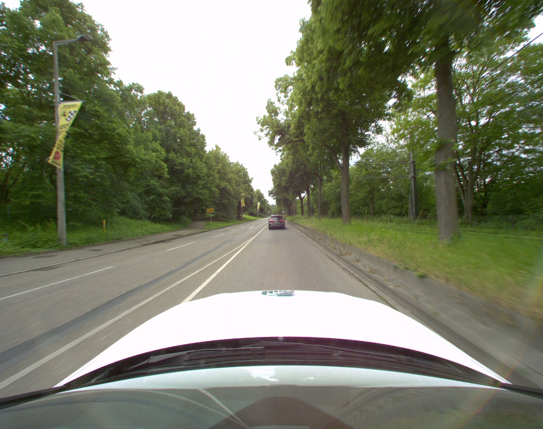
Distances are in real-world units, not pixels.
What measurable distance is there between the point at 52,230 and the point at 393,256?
642 inches

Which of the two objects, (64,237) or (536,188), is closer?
(64,237)

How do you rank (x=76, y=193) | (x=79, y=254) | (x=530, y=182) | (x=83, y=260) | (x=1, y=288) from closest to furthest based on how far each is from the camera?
1. (x=1, y=288)
2. (x=83, y=260)
3. (x=79, y=254)
4. (x=76, y=193)
5. (x=530, y=182)

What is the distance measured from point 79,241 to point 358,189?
4431cm

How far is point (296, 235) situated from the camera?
14.4 m

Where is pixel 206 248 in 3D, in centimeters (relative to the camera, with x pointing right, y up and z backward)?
(-322, -163, -957)

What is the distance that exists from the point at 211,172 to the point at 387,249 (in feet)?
97.5

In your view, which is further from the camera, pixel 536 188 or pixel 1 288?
pixel 536 188

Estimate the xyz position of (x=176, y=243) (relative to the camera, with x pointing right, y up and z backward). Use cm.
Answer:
(-605, -183, -1249)

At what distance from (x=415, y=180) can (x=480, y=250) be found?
85.5 ft

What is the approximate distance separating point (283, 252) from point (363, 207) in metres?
39.7

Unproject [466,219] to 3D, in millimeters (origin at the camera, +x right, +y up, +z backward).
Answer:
(16950, -528, -18006)

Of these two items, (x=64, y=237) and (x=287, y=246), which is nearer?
(x=287, y=246)

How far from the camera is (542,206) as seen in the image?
14182 mm

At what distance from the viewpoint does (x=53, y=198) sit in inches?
480

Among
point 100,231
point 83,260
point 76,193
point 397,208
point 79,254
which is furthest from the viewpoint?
point 397,208

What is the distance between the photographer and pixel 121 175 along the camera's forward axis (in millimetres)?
15459

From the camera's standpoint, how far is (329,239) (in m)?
9.73

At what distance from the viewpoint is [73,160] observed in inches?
562

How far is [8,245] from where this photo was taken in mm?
9656

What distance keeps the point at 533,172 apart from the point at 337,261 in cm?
2288

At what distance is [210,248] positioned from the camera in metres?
9.56

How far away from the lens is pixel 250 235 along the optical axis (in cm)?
1520
